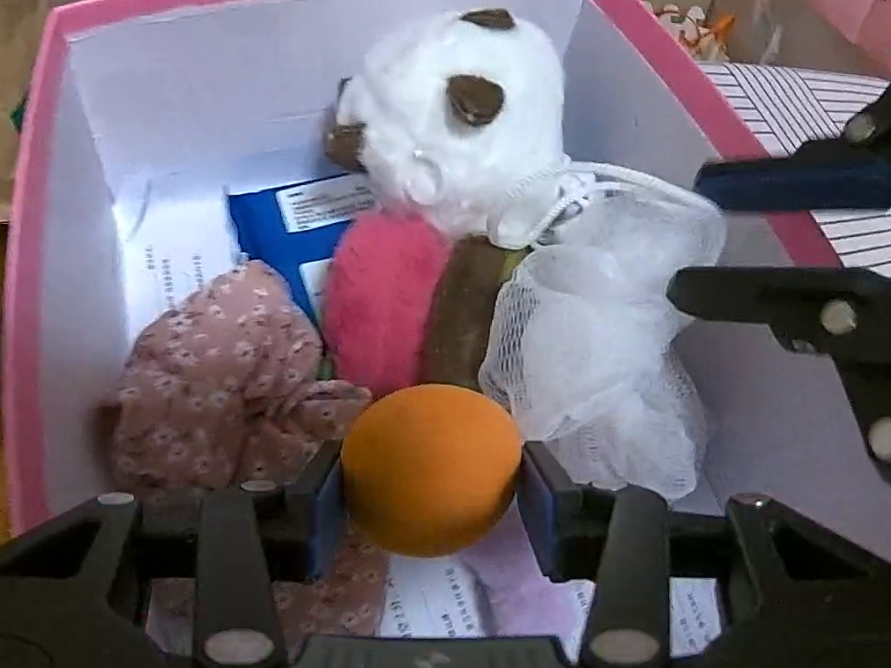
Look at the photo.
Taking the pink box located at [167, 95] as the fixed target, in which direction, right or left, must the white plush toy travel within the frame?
left

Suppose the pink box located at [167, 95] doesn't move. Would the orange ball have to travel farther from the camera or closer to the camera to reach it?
farther

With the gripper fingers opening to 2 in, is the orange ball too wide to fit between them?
Nope

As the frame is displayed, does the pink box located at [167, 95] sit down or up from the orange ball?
up

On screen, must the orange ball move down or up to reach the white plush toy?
up

